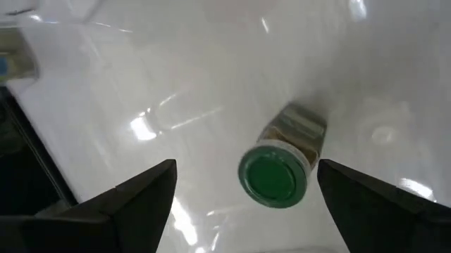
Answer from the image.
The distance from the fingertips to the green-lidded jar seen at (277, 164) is 0.032 m.
